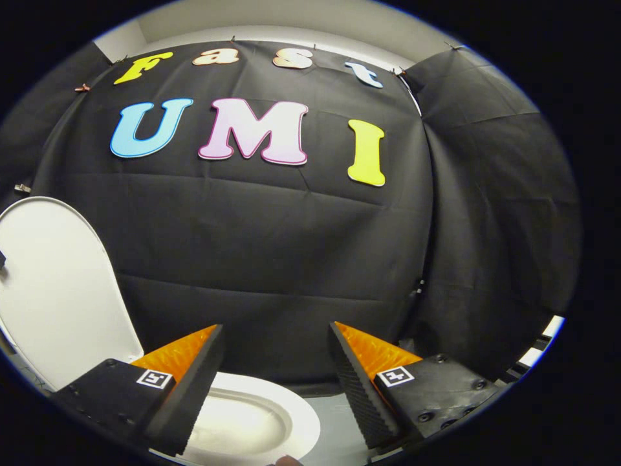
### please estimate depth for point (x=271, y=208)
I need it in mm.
657 mm.

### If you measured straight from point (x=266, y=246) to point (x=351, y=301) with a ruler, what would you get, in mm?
383 mm.

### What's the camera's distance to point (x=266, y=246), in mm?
647 mm.

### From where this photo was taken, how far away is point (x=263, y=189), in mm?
652 mm.

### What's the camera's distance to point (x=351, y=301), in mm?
730 mm.

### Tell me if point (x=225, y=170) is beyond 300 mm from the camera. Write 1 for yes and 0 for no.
1

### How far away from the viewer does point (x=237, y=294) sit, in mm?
611 mm.

